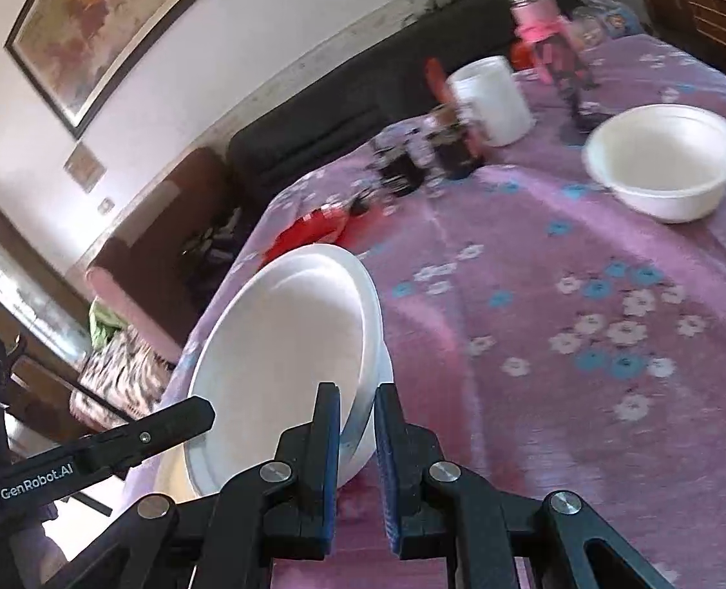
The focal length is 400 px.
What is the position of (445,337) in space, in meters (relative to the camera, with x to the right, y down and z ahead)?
(0.069, 0.036, 0.327)

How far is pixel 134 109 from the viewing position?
5.934ft

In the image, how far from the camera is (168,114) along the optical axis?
1.834 m

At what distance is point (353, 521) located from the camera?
24.9 cm

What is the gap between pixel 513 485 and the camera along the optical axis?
0.209 meters

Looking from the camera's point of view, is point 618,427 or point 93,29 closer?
point 618,427

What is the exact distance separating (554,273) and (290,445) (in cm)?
28.4

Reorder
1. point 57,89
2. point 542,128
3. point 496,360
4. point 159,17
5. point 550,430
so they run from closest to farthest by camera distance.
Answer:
point 550,430 → point 496,360 → point 542,128 → point 159,17 → point 57,89

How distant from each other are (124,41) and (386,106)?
149.4 centimetres

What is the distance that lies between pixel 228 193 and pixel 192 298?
24.92 inches

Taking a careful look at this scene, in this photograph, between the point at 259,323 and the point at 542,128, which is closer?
the point at 259,323

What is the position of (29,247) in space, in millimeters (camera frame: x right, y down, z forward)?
(-2901, -407, 2526)

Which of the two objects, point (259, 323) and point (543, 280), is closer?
point (259, 323)

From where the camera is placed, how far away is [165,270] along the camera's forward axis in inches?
57.85

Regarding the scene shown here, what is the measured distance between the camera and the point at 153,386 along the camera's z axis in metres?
1.690

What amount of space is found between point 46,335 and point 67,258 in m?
0.693

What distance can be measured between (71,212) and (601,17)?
332.6 cm

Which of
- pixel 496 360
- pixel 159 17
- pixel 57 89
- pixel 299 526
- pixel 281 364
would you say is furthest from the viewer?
pixel 57 89

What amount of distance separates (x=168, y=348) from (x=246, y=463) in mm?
1561

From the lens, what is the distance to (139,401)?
177.4 centimetres

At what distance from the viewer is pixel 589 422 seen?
208mm

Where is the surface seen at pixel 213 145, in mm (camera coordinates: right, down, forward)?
(-814, -816, 1953)

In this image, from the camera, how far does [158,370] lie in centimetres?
164.2
